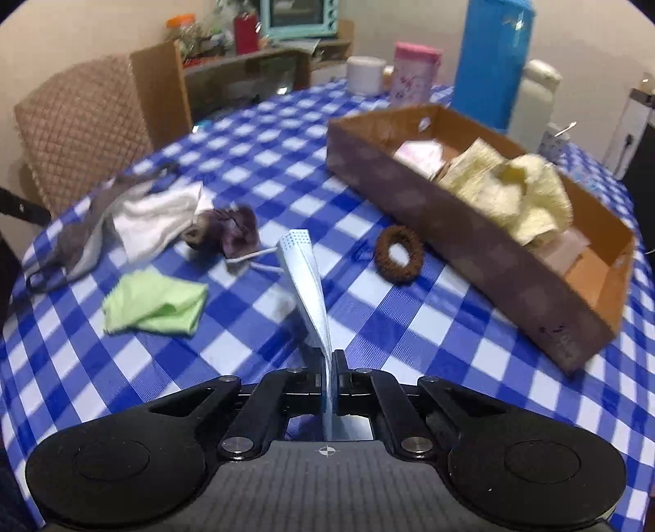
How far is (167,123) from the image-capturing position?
811mm

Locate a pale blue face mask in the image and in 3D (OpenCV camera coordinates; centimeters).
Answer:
(305,278), at (-1.0, -0.2, 14.1)

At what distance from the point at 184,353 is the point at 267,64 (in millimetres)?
1317

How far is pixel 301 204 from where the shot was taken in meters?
0.310

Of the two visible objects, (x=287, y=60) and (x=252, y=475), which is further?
(x=287, y=60)

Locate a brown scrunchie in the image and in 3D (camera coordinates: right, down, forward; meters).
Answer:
(400, 256), at (0.065, -0.024, 0.265)

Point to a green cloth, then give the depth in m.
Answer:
[156, 305], 0.204 m

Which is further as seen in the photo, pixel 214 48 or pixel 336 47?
pixel 336 47

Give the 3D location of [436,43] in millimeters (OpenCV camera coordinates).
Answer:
(454, -994, 920)

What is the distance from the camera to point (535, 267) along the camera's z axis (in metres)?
0.185

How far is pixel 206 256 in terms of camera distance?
260 millimetres

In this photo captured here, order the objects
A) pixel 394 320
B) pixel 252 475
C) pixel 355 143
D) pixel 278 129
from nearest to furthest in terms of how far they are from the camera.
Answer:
pixel 252 475
pixel 394 320
pixel 355 143
pixel 278 129

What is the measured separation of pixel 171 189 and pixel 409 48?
49.0 centimetres

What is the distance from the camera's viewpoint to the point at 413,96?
509mm

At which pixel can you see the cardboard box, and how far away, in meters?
(471,246), 0.229 meters

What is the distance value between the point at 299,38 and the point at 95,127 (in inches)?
34.37

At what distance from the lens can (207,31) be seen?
838mm

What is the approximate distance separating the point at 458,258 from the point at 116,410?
11.70 inches

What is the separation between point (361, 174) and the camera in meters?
0.303

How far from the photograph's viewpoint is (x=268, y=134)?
427mm

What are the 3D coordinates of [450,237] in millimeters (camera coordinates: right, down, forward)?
(105, -39, 244)
